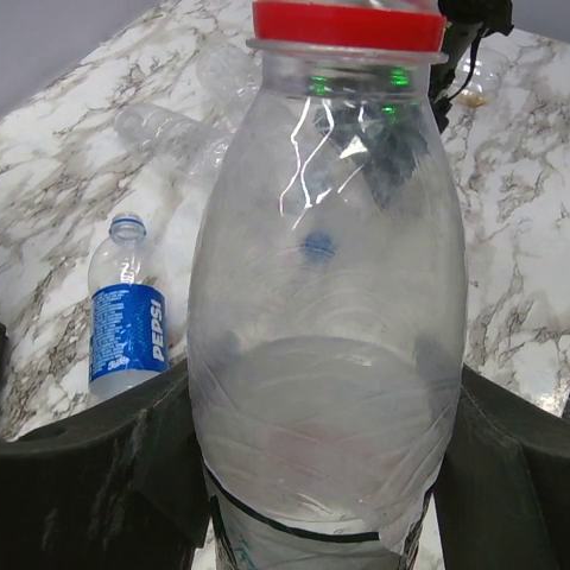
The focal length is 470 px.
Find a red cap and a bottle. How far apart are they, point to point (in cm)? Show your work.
Red cap: at (344, 26), depth ≈ 6.5 cm
Bottle: at (127, 314), depth ≈ 35.9 cm
Gap across the image ≈ 17.8 cm
Depth gap = 35.9 - 6.5 = 29.4 cm
Straight-line distance = √(gap across the image² + depth gap²) = √(17.8² + 29.4²) = 34.4 cm
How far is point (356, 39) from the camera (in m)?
0.066
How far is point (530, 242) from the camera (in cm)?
45.7
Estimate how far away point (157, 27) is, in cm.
65.9
